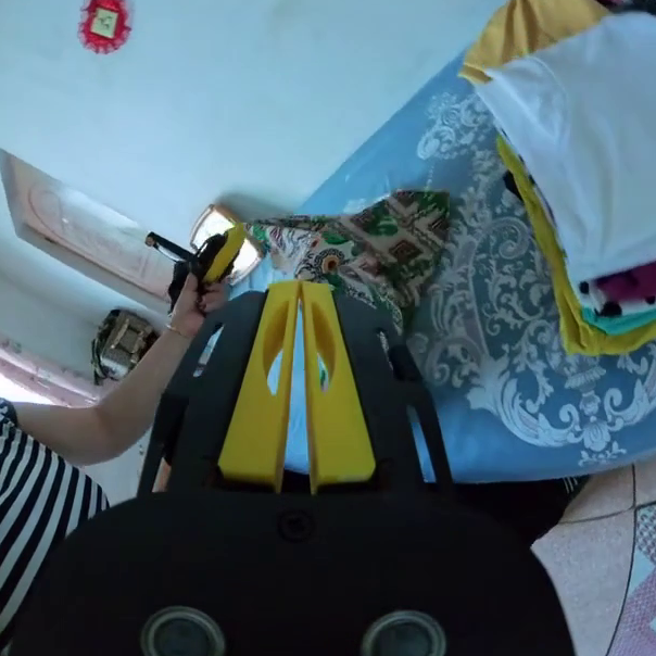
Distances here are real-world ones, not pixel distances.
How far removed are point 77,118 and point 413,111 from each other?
1.51 meters

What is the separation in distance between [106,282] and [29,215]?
0.96m

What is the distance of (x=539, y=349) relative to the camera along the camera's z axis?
1.068ft

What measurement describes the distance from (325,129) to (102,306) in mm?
2965

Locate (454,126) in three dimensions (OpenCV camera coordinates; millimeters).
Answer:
(325, -477, 614)

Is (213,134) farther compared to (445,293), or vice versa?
(213,134)

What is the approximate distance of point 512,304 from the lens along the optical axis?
1.245 feet

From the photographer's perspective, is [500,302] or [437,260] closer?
[500,302]

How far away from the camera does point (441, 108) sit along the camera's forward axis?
683mm

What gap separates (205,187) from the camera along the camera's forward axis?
1.29 metres

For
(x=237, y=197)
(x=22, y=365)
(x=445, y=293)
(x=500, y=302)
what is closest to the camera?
(x=500, y=302)

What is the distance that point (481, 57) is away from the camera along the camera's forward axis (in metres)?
0.48

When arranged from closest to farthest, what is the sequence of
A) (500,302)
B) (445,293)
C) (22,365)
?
(500,302), (445,293), (22,365)

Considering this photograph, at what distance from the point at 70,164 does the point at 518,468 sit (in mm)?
2138

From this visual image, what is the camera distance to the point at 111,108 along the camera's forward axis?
89.2 centimetres

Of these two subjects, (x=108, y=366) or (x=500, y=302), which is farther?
(x=108, y=366)

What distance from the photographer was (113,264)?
2.17 meters

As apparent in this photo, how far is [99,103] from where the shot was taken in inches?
33.86

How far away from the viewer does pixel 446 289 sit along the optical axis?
492mm

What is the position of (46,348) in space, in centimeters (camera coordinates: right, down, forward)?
(-330.1, 34.6, 263.3)

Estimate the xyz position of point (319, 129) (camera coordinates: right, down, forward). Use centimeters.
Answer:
(-1.5, -75.1, 101.0)

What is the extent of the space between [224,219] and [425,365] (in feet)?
4.11

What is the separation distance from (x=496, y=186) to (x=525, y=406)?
0.37m
